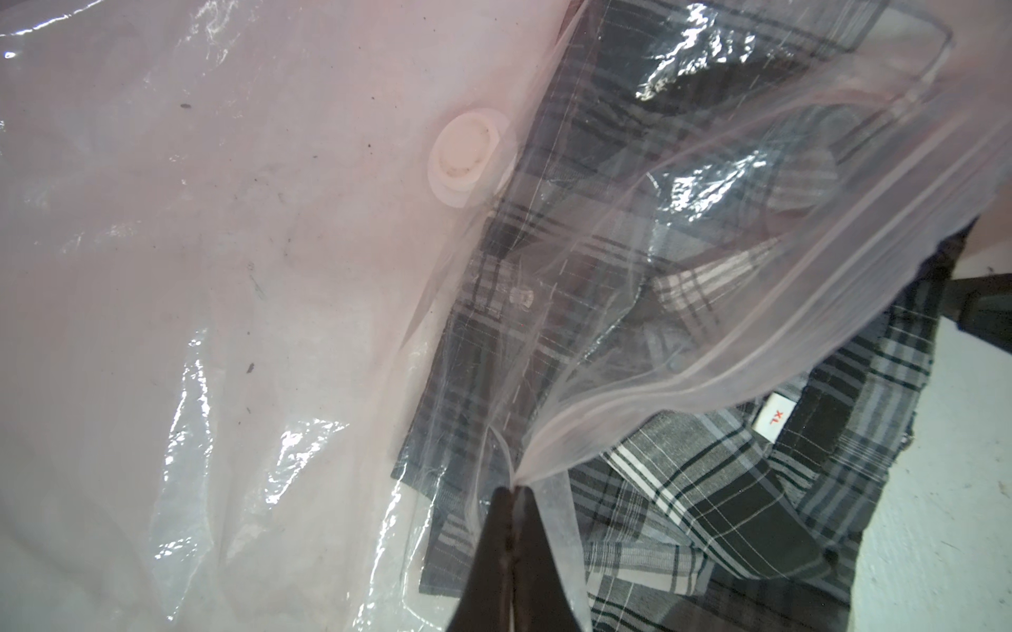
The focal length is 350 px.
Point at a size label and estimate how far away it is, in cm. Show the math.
Location: (778, 409)
Edges: (762, 435), (784, 397)
Size in pixels = sqrt((784 - 762)**2 + (435 - 397)**2) = 44 px
Physical size ~ 1.8 cm
Depth = focal length * physical size / size in pixels = 350 * 1.8 / 44 = 14.3 cm
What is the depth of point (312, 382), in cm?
21.0
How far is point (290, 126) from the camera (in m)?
0.217
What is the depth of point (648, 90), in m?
0.161
